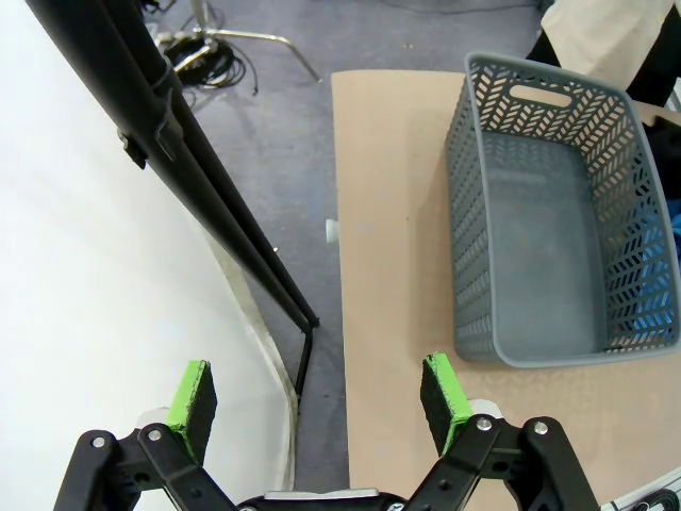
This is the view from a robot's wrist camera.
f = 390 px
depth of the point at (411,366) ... 376 millimetres
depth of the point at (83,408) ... 293 millimetres
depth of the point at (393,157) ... 444 millimetres
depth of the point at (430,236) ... 416 millimetres
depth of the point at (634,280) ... 338 millimetres
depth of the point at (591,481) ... 331 millimetres
